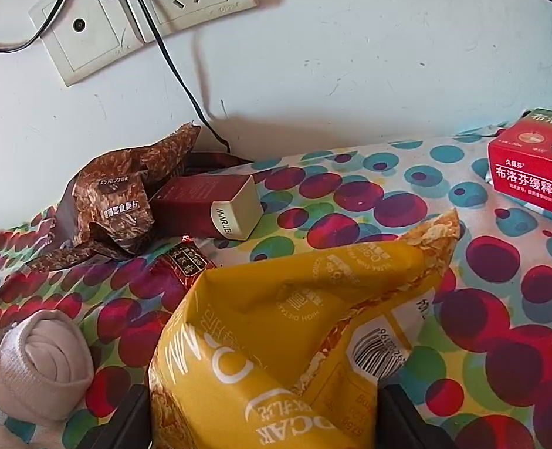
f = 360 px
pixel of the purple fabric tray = Not in view
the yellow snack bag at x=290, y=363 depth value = 0.085 m
